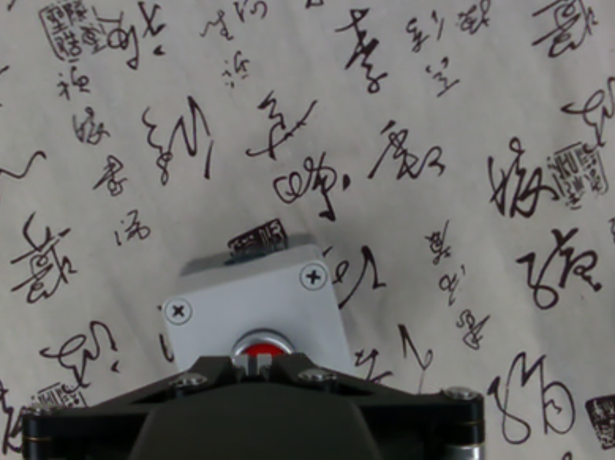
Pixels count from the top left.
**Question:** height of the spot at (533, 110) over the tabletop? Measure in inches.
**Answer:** 0.0

